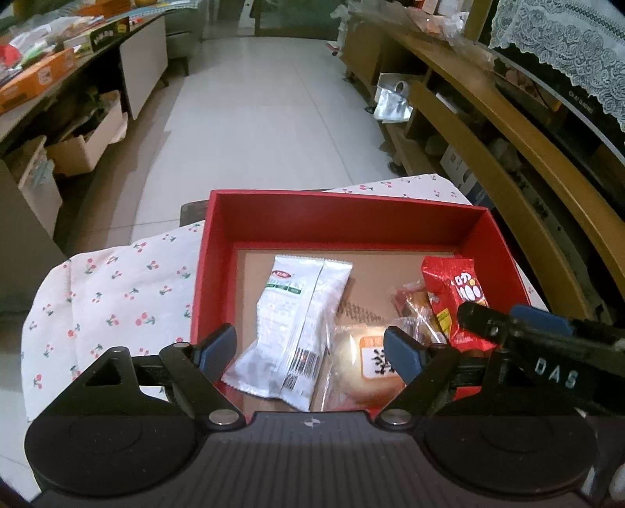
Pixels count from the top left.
Question: Which is closer: point (305, 178), point (278, 224)? Answer in a sentence.
Answer: Point (278, 224) is closest.

Question: Let me know the depth of point (455, 144). I need it in centimeters. Answer in a sentence.
Answer: Point (455, 144) sits about 51.0 cm away.

Question: For my depth test, please say which of point (213, 217) and point (497, 413) is the farther object. Tell me briefly.
Answer: Point (213, 217).

Question: How far do you reckon point (213, 217) is from point (305, 178)? I need it in centimeters. Tell me briefly.
Answer: About 61.4 cm apart.

Question: Which lies at the greater depth: point (289, 405) or point (474, 479)? Answer in a sentence.
Answer: I think point (289, 405).

